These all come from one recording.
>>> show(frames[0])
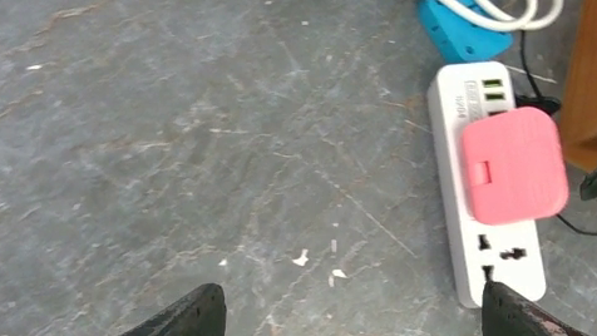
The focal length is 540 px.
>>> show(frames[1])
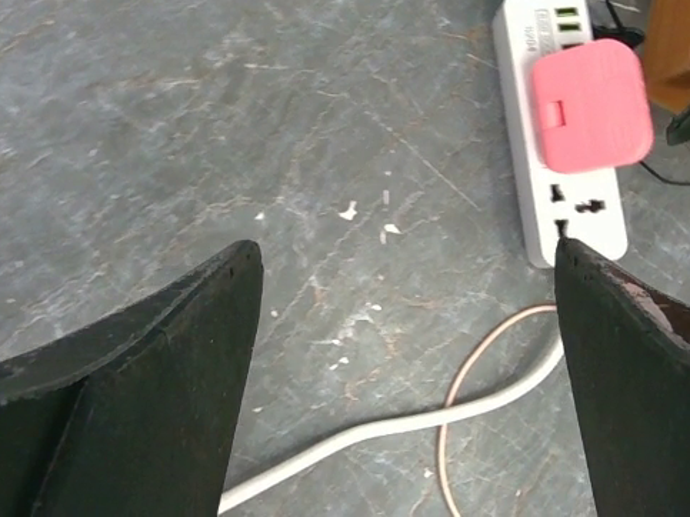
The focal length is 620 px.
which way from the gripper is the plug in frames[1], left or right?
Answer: right
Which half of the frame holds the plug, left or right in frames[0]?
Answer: right
